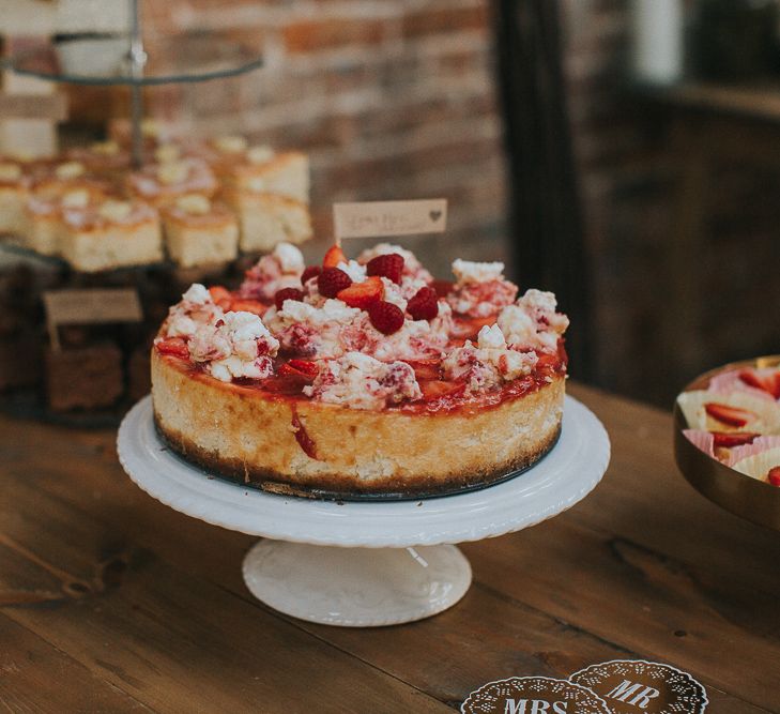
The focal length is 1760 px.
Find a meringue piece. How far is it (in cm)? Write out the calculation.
Location: (364, 382)
Endpoints: (304, 388), (418, 384)
Size in the image = sqrt((418 - 304)^2 + (388 - 384)^2) = 114 px
True size ≈ 6.6 cm
Depth = focal length * true size / size in the image = 1760 * 6.6 / 114 = 101.9 cm
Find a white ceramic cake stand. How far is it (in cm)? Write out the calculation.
Location: (366, 534)
Endpoints: (152, 496), (597, 483)
Size in the image = sqrt((597 - 152)^2 + (496 - 483)^2) = 445 px
True size ≈ 26.8 cm
Depth = focal length * true size / size in the image = 1760 * 26.8 / 445 = 106.0 cm
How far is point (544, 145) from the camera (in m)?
1.782
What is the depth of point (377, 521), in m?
0.994
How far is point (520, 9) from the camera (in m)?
1.728
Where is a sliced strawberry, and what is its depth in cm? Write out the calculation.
Location: (729, 414)
Endpoints: (704, 408), (754, 418)
Size in the image = sqrt((754 - 704)^2 + (418 - 408)^2) = 51 px
True size ≈ 3.3 cm
Depth = focal length * true size / size in the image = 1760 * 3.3 / 51 = 113.9 cm
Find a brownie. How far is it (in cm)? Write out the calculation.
Location: (83, 377)
Endpoints: (47, 386), (121, 367)
Size in the image = sqrt((121 - 47)^2 + (386 - 367)^2) = 76 px
True size ≈ 5.8 cm
Depth = focal length * true size / size in the image = 1760 * 5.8 / 76 = 134.3 cm
